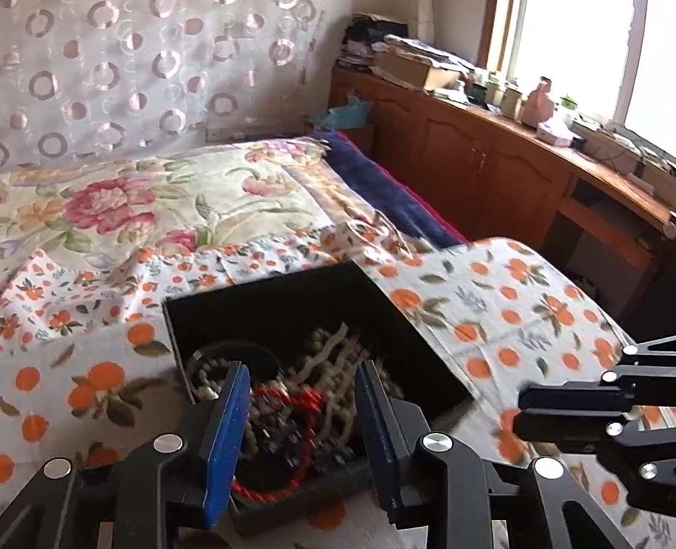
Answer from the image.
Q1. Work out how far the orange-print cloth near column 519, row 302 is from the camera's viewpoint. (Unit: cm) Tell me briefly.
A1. Roughly 34.5 centimetres.

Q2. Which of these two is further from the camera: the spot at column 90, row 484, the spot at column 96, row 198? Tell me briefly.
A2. the spot at column 96, row 198

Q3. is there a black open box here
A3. yes

